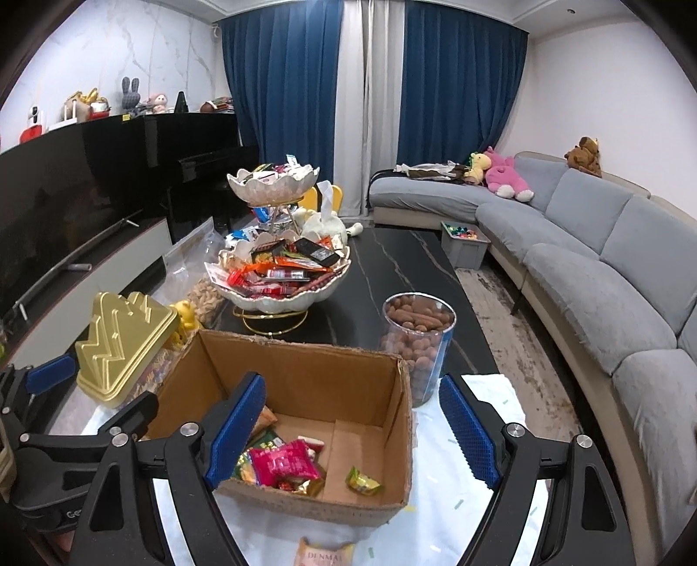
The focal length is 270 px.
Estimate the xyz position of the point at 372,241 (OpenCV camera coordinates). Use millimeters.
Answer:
(65, -195, 885)

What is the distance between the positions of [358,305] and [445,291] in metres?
0.226

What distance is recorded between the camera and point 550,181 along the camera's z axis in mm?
1505

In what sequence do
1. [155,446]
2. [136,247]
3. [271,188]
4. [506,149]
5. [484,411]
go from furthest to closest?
1. [506,149]
2. [136,247]
3. [271,188]
4. [484,411]
5. [155,446]

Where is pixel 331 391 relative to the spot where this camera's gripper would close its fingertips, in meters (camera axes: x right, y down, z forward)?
(-0.026, 0.070, 0.168)

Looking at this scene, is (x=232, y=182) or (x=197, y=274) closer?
(x=232, y=182)

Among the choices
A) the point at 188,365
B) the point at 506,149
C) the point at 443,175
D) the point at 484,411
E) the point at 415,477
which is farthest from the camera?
the point at 506,149

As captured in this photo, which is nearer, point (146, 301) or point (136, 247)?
point (146, 301)

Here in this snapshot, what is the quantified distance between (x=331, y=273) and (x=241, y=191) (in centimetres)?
24.2

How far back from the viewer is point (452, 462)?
0.290m

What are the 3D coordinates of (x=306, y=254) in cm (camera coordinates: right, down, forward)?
(-9.3, -9.2, 53.0)

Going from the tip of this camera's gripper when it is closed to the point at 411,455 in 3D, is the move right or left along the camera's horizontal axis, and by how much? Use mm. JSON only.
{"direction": "right", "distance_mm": 42}

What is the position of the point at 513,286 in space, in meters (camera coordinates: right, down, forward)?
(0.933, -0.075, 1.362)

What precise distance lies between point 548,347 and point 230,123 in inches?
119.49

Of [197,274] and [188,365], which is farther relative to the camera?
[197,274]

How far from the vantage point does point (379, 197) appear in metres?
1.730

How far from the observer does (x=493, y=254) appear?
1.444 m

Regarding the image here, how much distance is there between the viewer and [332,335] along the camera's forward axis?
505 millimetres

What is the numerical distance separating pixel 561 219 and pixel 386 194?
124.4 centimetres

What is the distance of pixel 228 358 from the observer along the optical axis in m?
0.288

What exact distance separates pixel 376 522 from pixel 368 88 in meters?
2.689

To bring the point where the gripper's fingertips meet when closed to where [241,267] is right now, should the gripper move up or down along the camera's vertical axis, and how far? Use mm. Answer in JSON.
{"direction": "up", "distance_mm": 99}

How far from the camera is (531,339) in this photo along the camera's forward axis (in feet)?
3.482

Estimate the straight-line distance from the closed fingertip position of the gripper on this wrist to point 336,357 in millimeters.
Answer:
137

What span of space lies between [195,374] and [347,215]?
7.865ft

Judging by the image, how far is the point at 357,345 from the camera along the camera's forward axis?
0.484 meters

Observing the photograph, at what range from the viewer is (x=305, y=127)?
2.060 meters
